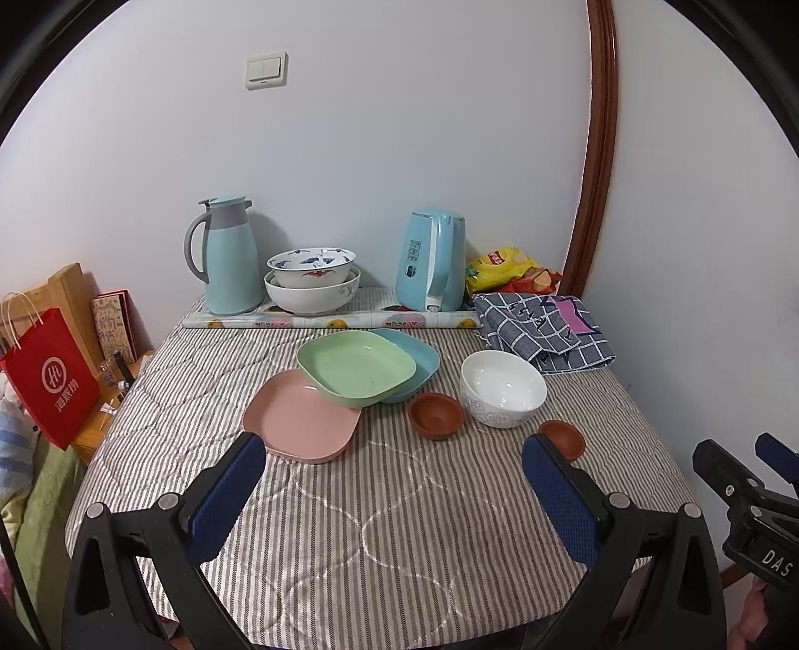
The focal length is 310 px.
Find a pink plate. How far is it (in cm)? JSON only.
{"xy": [298, 423], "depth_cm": 37.1}
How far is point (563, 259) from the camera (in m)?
0.75
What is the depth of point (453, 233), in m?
0.50
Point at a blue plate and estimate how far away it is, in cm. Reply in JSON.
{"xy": [425, 355], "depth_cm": 48.5}
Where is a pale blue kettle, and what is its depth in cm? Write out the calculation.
Location: (431, 276)
Opposite edges: (429, 311), (433, 209)
Apparent size = sqrt((433 - 429)^2 + (311 - 209)^2) = 102 px
Real size ≈ 19.7 cm
Distance = focal length * real size / apparent size = 310 * 19.7 / 102 = 59.9 cm
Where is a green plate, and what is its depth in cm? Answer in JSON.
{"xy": [353, 366], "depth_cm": 43.3}
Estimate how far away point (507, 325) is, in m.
0.50
